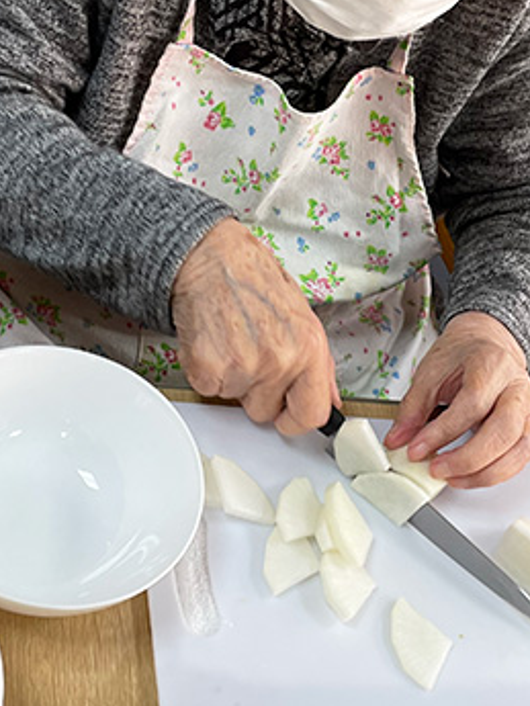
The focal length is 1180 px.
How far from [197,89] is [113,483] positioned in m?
0.41

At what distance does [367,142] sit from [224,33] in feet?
0.62

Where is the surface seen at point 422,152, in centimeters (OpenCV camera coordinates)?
(17, -21, 122)

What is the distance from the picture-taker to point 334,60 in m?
1.10

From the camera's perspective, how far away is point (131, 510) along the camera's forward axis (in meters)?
0.86

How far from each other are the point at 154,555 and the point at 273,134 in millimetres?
471

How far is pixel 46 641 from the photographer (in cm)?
79

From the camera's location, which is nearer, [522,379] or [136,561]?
[136,561]

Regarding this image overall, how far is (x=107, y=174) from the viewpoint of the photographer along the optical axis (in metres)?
0.96

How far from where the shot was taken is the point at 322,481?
95 centimetres

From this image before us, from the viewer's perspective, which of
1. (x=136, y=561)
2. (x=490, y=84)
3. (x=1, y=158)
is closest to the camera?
(x=136, y=561)

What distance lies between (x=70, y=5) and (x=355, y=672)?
2.00 feet

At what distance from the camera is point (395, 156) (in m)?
1.19

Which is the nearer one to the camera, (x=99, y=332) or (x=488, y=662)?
(x=488, y=662)

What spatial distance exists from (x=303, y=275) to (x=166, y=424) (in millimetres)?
378

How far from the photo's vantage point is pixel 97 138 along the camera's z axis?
44.6 inches

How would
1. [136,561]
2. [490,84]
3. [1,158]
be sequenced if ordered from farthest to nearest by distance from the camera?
1. [490,84]
2. [1,158]
3. [136,561]

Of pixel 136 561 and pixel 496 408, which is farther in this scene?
pixel 496 408

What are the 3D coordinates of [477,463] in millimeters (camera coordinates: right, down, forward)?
(173, 89, 962)

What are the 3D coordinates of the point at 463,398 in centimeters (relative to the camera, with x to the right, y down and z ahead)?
(17, 4, 99)

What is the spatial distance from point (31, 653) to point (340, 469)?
291 millimetres

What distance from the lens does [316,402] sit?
0.93 metres

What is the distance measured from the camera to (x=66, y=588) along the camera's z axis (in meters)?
0.81
